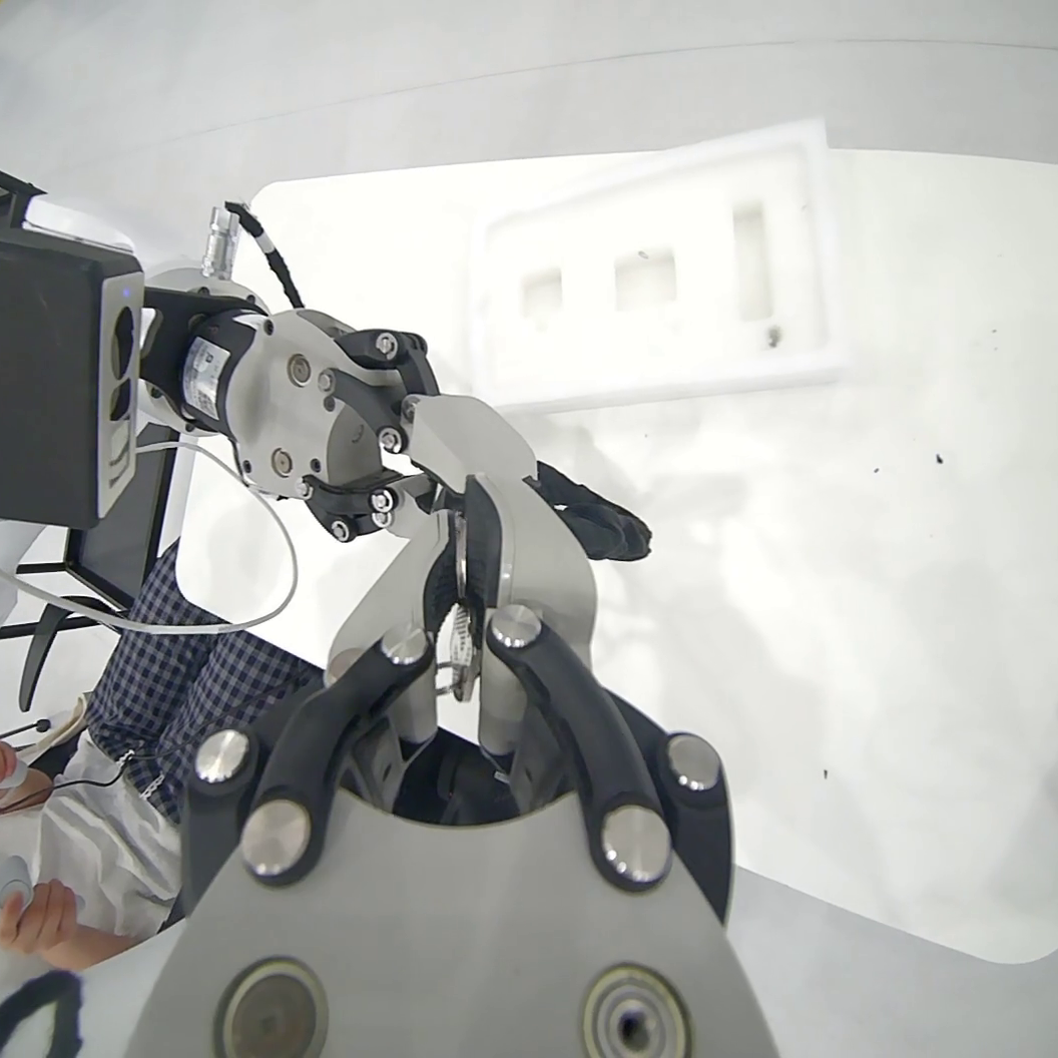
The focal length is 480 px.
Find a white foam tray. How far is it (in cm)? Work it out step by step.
Location: (650, 293)
Edge pixels: (471, 290), (836, 248)
Apparent size = sqrt((836 - 471)**2 + (290 - 248)**2) = 367 px
True size ~ 30.7 cm
Distance from the camera = focal length * true size / apparent size = 480 * 30.7 / 367 = 40.2 cm
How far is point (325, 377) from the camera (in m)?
0.17
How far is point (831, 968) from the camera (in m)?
0.83
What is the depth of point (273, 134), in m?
1.43
